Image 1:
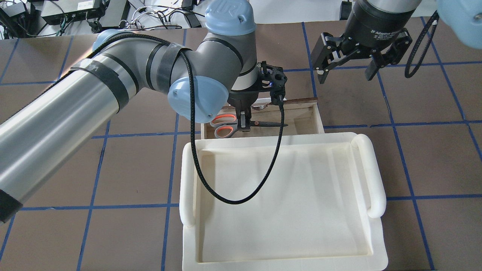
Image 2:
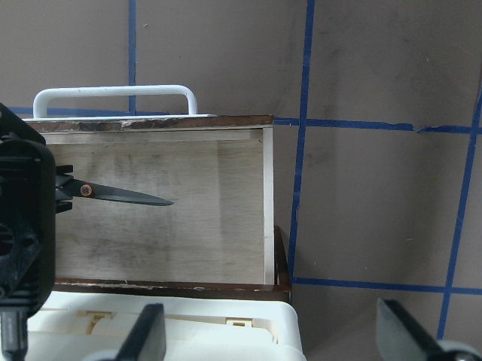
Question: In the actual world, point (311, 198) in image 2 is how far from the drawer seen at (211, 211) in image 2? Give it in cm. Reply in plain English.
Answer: That's roughly 17.8 cm.

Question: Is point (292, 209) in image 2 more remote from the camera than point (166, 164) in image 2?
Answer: yep

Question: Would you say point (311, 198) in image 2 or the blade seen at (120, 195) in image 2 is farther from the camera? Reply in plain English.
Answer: The more distant is point (311, 198) in image 2.

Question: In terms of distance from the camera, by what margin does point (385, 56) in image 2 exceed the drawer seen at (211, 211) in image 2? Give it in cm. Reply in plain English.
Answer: Point (385, 56) in image 2 sits 7.6 cm further back.

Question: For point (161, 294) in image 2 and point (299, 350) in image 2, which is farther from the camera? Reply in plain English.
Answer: point (161, 294) in image 2

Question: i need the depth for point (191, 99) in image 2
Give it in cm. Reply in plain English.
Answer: Somewhere near 34.6 cm.

